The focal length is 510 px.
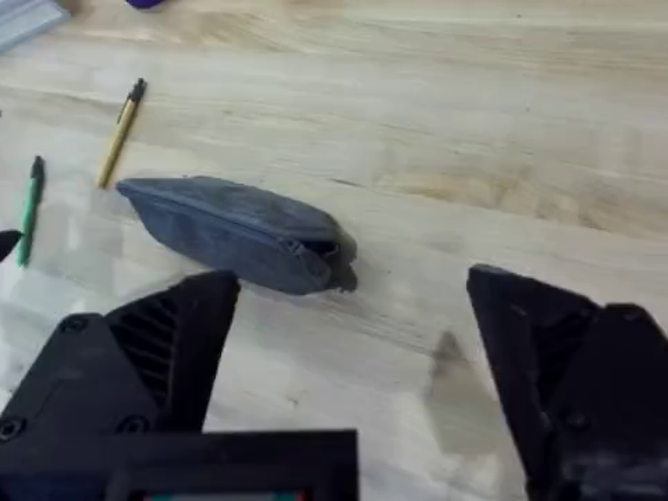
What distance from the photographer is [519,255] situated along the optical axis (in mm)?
418

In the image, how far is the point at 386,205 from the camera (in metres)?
0.476

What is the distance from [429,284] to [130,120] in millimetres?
429

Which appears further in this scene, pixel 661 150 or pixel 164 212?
pixel 164 212

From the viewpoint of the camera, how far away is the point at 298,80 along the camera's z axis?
1.813ft

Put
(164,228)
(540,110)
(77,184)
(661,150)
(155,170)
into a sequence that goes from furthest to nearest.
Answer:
(77,184) > (155,170) > (164,228) > (540,110) > (661,150)

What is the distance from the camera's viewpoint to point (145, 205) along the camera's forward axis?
1.551ft

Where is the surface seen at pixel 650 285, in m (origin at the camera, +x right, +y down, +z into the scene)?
(0.239, 0.027, 0.376)

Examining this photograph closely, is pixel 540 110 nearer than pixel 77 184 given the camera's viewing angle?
Yes

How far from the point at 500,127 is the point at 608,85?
0.309 ft

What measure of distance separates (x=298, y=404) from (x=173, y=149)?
12.94 inches

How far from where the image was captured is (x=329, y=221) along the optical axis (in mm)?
460

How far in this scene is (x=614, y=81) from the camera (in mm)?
424

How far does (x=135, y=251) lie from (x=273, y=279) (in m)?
0.205

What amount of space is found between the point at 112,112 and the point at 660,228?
2.026 feet

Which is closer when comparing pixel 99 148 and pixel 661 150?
pixel 661 150

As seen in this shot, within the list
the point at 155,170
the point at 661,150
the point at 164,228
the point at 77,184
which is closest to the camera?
the point at 661,150

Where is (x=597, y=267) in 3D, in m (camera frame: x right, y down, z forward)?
(0.207, 0.014, 0.393)

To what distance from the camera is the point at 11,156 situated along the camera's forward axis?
0.706 m

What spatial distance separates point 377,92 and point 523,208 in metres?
0.189

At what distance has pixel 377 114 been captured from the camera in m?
0.504

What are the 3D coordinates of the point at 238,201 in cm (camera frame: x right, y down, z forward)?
(-8.3, -4.3, 44.6)

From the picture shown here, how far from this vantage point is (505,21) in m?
0.477
